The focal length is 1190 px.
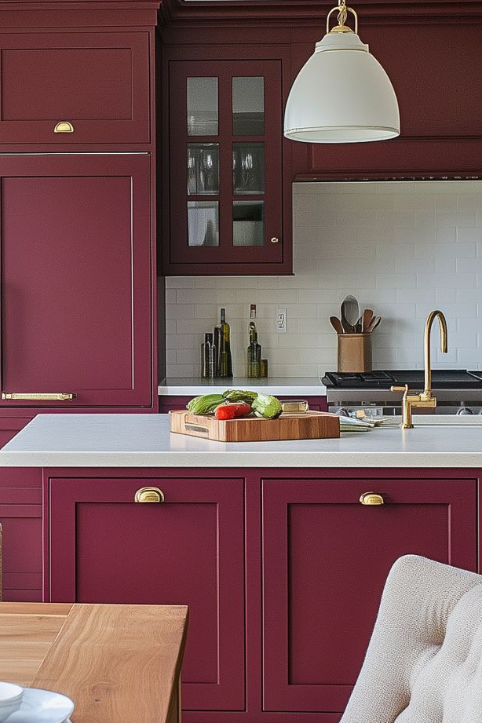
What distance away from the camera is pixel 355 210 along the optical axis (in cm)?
551

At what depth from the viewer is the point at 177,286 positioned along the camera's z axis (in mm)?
5494

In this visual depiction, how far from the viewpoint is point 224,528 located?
10.5 feet

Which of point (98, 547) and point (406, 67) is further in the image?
point (406, 67)

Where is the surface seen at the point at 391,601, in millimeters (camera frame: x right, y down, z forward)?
(213, 341, 1742)

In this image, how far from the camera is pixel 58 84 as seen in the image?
4.72 meters

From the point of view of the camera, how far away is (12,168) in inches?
186

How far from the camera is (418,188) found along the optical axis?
18.1 ft

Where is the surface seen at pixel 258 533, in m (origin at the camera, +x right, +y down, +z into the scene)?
(0.04, 0.45, 3.19)

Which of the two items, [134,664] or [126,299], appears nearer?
[134,664]

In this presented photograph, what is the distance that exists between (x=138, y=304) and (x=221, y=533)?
176 centimetres

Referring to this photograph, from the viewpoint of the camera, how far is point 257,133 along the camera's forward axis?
5096mm

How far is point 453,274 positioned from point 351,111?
8.83ft

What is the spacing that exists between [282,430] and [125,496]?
0.46 meters

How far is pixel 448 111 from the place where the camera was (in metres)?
5.08

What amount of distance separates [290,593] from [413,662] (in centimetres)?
154

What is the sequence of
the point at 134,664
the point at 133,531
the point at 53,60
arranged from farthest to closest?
the point at 53,60
the point at 133,531
the point at 134,664

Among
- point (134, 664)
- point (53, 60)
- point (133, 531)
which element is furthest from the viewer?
point (53, 60)

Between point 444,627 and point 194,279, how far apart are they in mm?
3940

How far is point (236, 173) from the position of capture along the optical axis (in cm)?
511

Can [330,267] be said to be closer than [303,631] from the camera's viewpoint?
No

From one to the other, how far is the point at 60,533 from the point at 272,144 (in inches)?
96.4

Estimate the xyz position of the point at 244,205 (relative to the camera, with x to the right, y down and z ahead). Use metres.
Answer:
(0.02, -0.68, 5.12)
